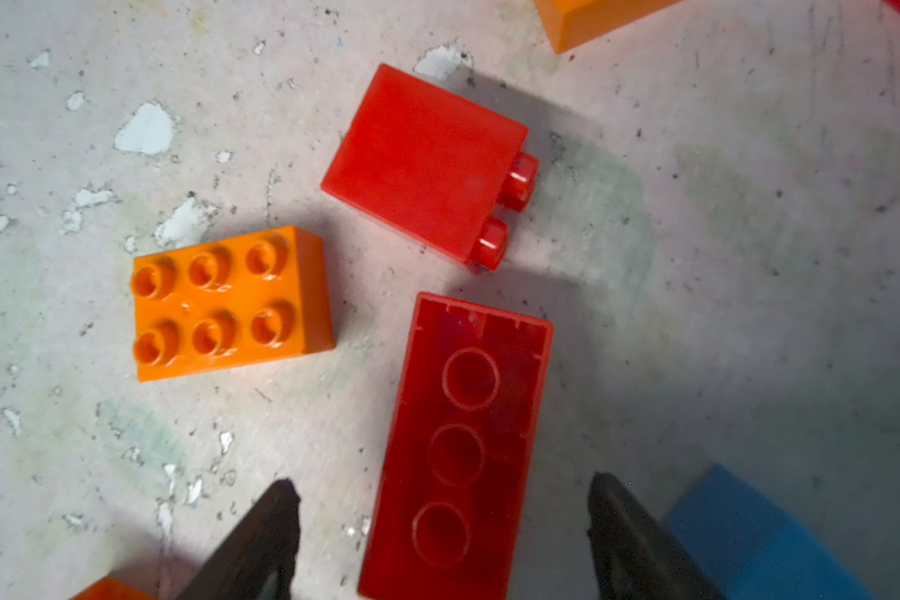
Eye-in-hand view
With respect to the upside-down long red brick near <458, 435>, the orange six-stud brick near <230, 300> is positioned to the left in the frame.
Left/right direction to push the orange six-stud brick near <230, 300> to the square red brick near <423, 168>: right.
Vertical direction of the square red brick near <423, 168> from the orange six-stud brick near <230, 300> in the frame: up
